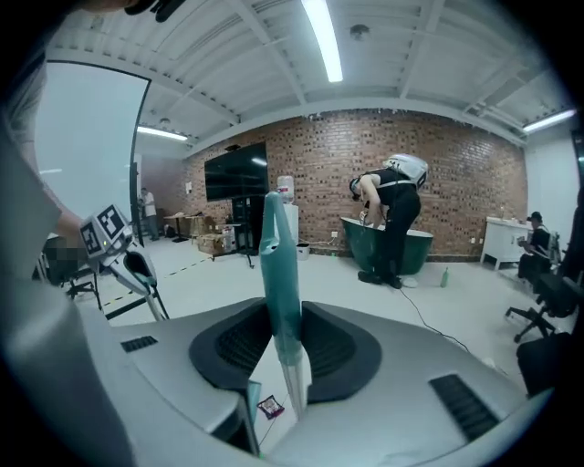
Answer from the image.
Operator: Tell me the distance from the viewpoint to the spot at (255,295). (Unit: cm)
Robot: 123.8 centimeters
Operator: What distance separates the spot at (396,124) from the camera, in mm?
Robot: 1465 millimeters
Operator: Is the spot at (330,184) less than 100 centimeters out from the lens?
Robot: No
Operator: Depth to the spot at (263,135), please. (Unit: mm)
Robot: 2250 millimeters
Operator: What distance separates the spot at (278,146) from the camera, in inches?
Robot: 86.4 inches
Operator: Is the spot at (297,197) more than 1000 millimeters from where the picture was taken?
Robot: Yes
